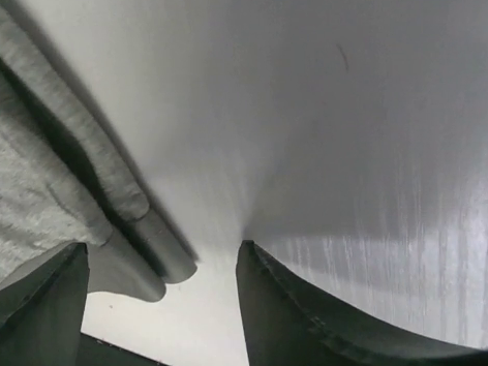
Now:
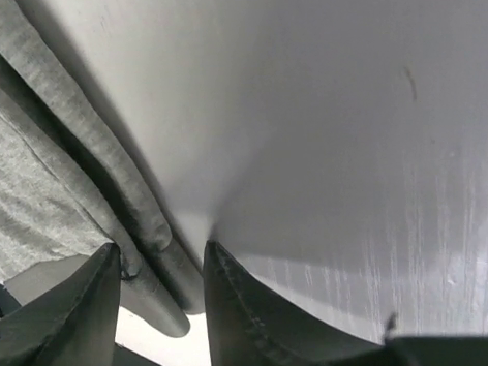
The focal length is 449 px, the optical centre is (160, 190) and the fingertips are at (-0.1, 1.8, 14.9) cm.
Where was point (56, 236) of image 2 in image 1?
[36, 224]
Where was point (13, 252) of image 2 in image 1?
out of view
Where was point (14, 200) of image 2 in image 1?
out of view
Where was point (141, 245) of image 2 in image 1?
[117, 219]
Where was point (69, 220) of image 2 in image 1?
[46, 204]
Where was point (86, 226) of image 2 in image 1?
[61, 209]
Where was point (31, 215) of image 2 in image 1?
[12, 208]
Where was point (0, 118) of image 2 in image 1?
out of view
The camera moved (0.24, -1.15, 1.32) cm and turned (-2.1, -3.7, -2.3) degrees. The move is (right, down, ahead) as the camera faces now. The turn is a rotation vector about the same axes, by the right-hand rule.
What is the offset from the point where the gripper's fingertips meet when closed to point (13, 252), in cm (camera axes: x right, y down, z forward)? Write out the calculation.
Same point in image 1: out of view, so can't triangulate
Depth ≈ 21.9 cm
Right of the camera = (x - centre x) × depth / focal length = (13 - 160) × 21.9 / 449 = -7.2 cm
Down from the camera = (y - centre y) × depth / focal length = (252 - 190) × 21.9 / 449 = 3.0 cm
Offset = (right, down, depth) - fingertips = (-7.2, 3.0, 21.9) - (-0.1, 1.8, 14.9) = (-7.1, 1.2, 7.0) cm
Between the fingers? no
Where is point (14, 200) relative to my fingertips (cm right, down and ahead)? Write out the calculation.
Same point in image 1: out of view, so can't triangulate
Depth ≈ 18.4 cm
Right of the camera = (x - centre x) × depth / focal length = (14 - 160) × 18.4 / 449 = -6.0 cm
Down from the camera = (y - centre y) × depth / focal length = (200 - 190) × 18.4 / 449 = 0.4 cm
Offset = (right, down, depth) - fingertips = (-6.0, 0.4, 18.4) - (-0.1, 1.8, 14.9) = (-5.9, -1.4, 3.5) cm
Between the fingers? no
